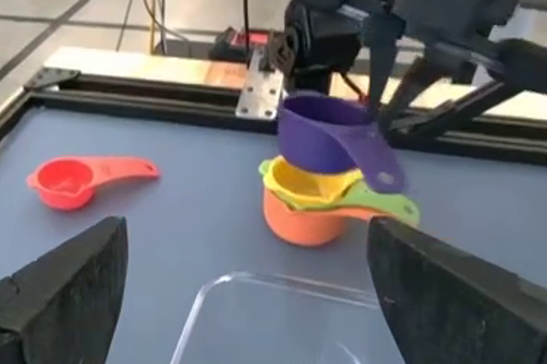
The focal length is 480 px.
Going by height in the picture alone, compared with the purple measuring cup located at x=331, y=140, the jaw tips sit lower.
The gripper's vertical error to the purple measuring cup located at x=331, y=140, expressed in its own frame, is 56 mm down.
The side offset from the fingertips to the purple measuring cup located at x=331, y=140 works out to 81 mm to the right.
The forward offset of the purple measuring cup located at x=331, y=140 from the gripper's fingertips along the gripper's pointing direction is 240 mm.
